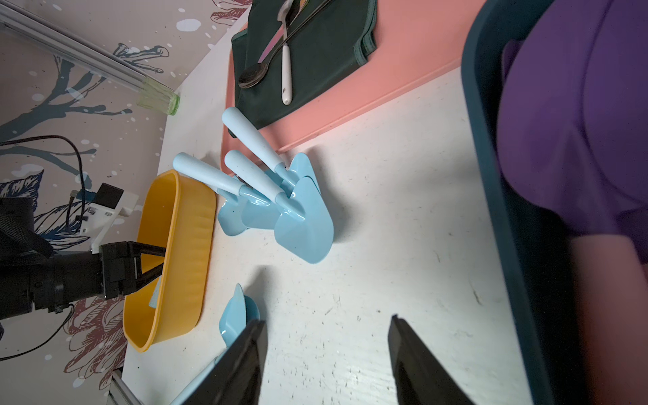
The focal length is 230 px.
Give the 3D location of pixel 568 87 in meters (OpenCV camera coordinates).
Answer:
(0.120, -0.051, 0.111)

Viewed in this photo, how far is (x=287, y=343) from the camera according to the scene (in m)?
0.24

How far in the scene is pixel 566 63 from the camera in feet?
0.36

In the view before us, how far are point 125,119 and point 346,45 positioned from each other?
0.73 metres

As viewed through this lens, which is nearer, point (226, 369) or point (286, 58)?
point (226, 369)

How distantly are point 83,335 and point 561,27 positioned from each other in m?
0.89

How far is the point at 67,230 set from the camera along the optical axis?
0.54 metres

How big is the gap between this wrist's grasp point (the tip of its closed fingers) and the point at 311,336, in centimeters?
14.4

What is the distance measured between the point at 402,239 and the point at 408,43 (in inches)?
6.45

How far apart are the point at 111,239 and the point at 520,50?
2.745ft

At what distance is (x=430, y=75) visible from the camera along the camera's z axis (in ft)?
0.59

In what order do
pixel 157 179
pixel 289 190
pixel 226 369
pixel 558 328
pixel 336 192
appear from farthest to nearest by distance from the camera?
1. pixel 157 179
2. pixel 289 190
3. pixel 336 192
4. pixel 558 328
5. pixel 226 369

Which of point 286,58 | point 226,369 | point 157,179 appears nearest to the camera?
point 226,369

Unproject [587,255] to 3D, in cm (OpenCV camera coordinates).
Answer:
(10.9, 2.2, 9.4)

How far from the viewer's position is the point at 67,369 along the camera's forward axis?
0.51 m

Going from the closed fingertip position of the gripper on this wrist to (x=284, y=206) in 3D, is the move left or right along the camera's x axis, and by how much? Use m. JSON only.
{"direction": "left", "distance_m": 0.045}

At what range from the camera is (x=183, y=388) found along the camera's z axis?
348mm

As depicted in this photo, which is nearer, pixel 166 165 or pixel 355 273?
pixel 355 273

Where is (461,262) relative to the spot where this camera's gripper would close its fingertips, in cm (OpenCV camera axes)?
(9.2, -1.1, 5.8)

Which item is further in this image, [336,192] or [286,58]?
[286,58]

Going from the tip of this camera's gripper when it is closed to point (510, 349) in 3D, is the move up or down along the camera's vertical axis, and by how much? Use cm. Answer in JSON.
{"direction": "down", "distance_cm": 3.0}

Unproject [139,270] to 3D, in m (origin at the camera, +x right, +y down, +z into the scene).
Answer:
(-0.272, 0.097, 0.332)

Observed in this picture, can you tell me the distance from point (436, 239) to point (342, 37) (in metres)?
0.22

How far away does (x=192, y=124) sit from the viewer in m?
0.53

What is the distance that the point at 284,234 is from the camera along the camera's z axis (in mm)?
245

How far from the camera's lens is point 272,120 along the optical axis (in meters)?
0.31

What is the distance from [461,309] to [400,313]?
4.2cm
